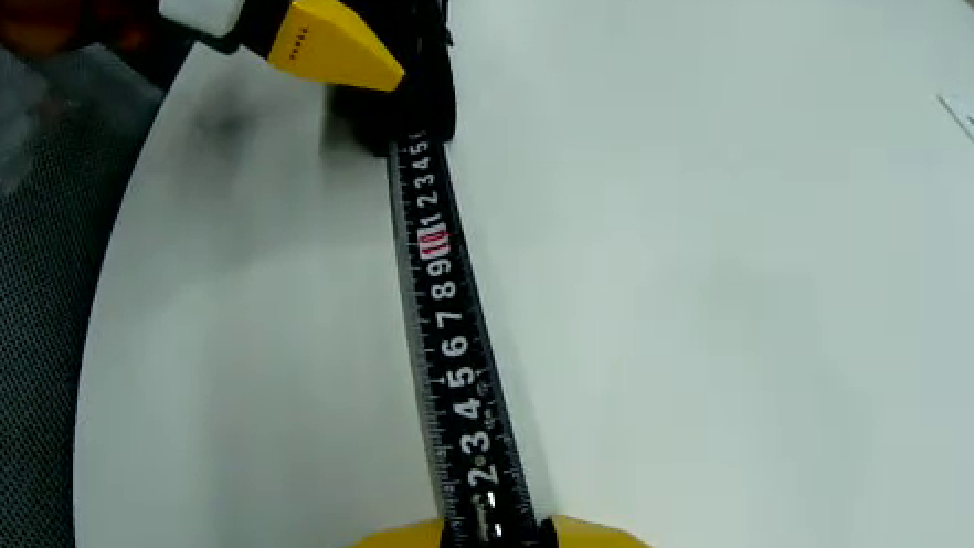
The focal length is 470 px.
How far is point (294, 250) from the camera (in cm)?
17.7
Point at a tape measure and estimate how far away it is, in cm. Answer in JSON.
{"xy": [473, 451], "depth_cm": 12.4}
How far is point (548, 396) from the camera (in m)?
0.144
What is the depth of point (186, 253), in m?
0.183
